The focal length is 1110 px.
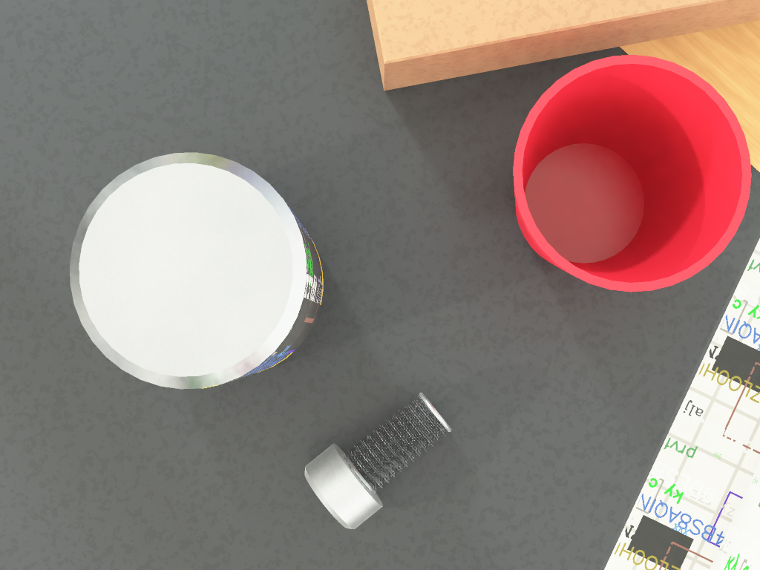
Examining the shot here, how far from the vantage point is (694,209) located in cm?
39.9

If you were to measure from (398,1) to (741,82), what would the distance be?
15.0 cm

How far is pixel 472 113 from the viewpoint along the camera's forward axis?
1.496 feet

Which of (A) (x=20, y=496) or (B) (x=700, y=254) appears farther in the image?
(A) (x=20, y=496)

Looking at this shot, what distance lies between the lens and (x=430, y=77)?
44.7 centimetres

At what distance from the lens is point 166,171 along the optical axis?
0.34 m

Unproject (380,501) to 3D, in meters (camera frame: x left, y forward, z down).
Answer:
(0.000, 0.437, 0.085)

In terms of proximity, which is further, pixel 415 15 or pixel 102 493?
pixel 102 493

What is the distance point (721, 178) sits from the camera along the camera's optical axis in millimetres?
381

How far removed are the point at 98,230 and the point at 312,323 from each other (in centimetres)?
11.2

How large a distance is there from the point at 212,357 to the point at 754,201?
0.787 feet

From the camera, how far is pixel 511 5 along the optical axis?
41.0 centimetres

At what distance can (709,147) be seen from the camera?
0.39 m

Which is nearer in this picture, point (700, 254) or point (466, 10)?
point (700, 254)

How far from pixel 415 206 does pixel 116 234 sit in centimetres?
14.7

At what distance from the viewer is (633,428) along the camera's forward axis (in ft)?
1.48

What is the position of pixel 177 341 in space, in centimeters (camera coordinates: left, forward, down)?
(6.2, 34.2, 1.7)
